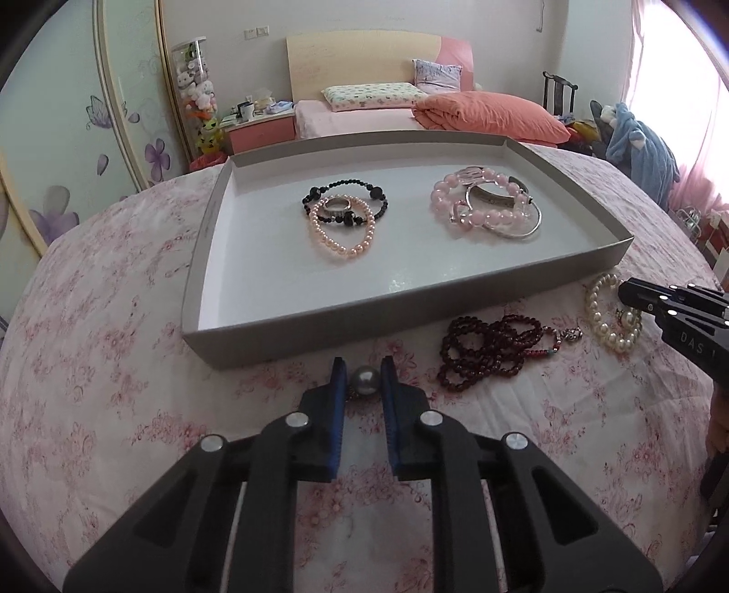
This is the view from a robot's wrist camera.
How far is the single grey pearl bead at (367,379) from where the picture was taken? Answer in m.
Roughly 0.121 metres from the viewpoint.
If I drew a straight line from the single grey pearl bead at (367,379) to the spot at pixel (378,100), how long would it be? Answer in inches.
Best guess: 70.5 inches.
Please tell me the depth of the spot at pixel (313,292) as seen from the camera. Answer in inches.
It's about 6.2 inches away.
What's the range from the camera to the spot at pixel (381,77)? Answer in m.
That's 1.609 metres.
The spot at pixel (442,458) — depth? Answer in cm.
Maybe 6.0 centimetres.
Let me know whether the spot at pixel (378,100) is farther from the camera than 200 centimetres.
No
